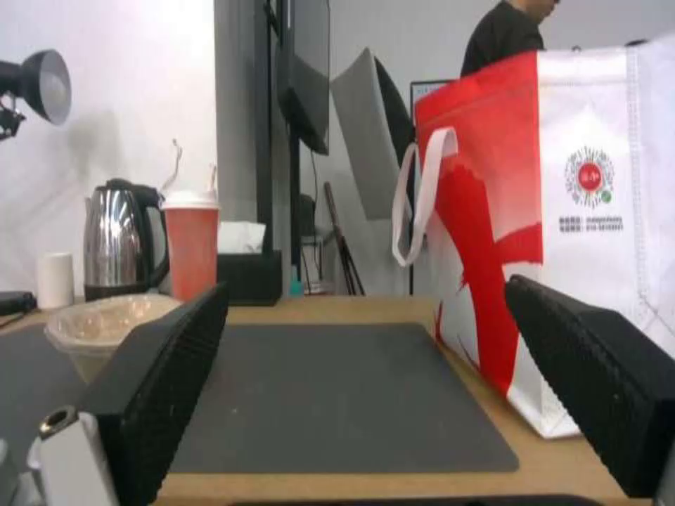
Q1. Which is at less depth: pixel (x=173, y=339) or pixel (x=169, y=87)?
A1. pixel (x=173, y=339)

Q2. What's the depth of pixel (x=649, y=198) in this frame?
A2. 0.325 m

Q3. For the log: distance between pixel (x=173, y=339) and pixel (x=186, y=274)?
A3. 0.467 m

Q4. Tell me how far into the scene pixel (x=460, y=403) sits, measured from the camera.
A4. 0.392 m

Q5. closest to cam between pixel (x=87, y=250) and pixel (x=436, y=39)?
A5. pixel (x=87, y=250)

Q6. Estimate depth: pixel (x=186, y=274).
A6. 0.516 m

